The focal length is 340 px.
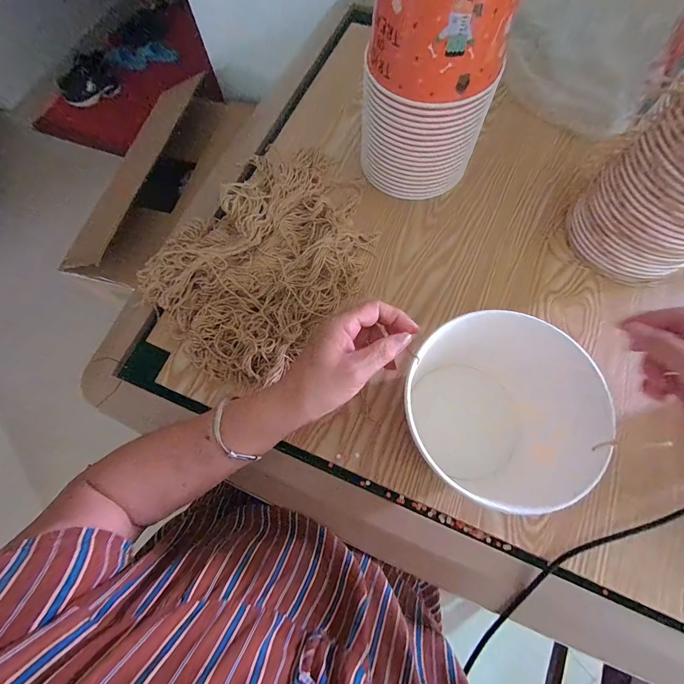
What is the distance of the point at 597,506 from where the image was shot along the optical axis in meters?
0.364

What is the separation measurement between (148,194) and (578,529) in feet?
3.595

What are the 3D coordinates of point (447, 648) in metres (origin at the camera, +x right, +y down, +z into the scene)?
(0.107, 0.311, 0.340)

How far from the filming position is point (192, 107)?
37.39 inches

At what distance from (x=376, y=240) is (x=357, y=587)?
41.3 cm

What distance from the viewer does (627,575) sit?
34.6cm

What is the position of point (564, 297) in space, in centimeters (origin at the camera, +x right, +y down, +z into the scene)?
(29.7, -5.9, 44.7)

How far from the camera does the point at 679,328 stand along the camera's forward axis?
29.2cm

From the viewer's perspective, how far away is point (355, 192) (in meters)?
0.508

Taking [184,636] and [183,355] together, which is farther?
[183,355]

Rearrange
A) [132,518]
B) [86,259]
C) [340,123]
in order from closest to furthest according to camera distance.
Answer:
1. [132,518]
2. [340,123]
3. [86,259]

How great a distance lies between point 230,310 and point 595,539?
0.483 metres

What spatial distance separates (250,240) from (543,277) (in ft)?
1.292

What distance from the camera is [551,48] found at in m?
0.570

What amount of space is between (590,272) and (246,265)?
1.511 feet

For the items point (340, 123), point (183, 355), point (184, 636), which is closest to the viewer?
point (184, 636)

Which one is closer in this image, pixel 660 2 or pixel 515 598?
pixel 515 598

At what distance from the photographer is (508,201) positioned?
1.645 feet

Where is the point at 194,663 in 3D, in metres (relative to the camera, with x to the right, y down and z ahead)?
(-0.089, 0.195, 0.204)

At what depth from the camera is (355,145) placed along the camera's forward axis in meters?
0.545

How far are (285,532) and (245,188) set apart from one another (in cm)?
42.7

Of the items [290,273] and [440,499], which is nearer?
[440,499]

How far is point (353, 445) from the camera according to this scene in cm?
39.4
